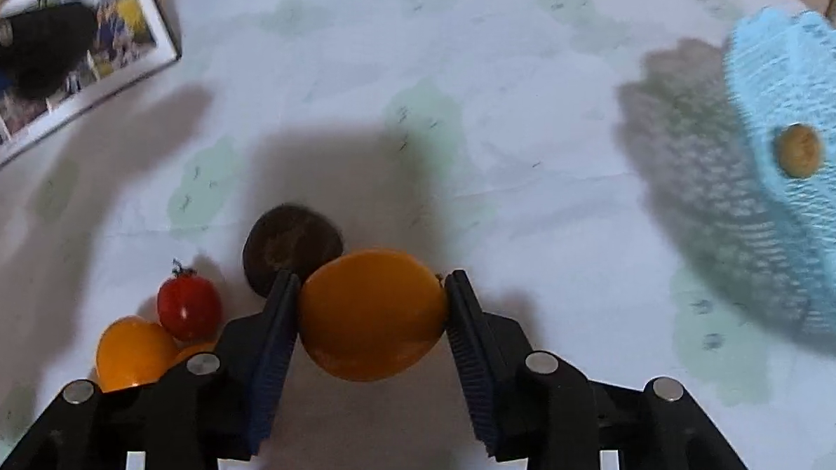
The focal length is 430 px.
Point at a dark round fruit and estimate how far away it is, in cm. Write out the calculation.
Pixel: (293, 249)
Edges: (245, 275), (326, 217)
Span in pixels = sqrt((326 - 245)^2 + (275 - 217)^2) = 100 px
Real span ≈ 4.1 cm
Distance = focal length * real span / span in pixels = 430 * 4.1 / 100 = 17.6 cm
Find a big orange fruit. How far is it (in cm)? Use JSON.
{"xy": [374, 316], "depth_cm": 10.4}
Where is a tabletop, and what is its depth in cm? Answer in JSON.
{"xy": [444, 66], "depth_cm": 25.0}
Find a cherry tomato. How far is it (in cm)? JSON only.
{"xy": [189, 306], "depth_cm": 15.6}
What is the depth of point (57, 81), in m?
0.113
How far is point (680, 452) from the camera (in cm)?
4.6
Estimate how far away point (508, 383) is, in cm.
7.2
